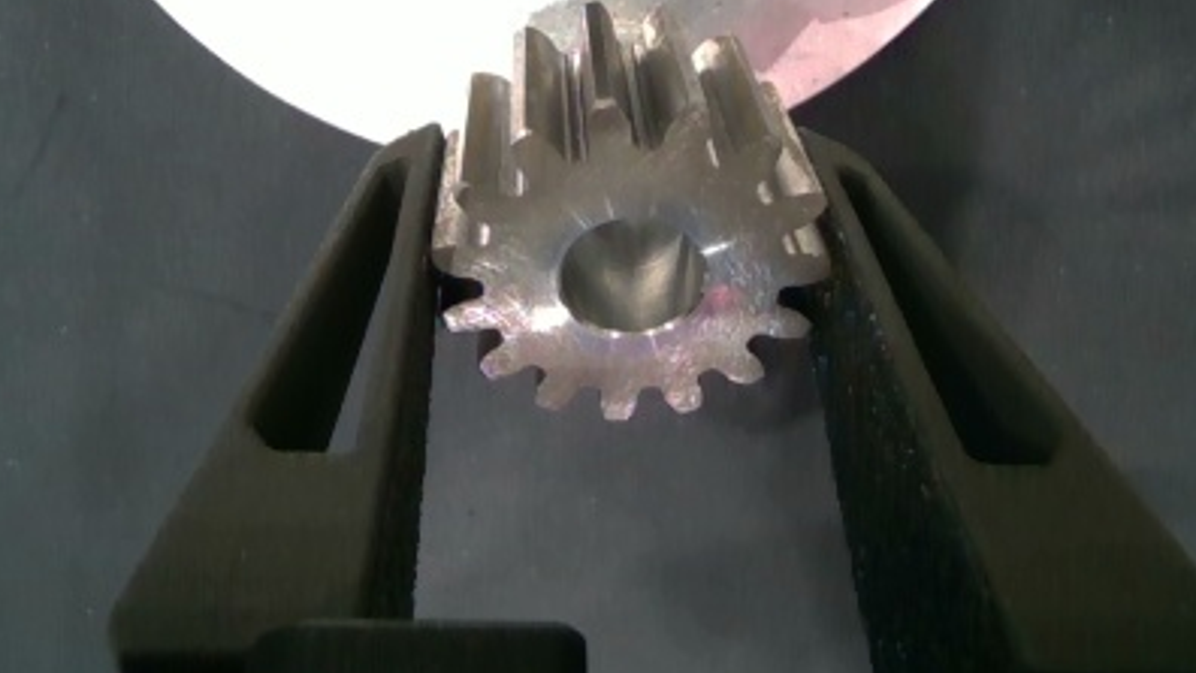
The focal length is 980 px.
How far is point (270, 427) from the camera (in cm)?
8.1
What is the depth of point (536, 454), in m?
0.202
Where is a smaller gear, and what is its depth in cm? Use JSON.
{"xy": [629, 194], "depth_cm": 9.9}
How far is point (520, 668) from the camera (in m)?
0.060
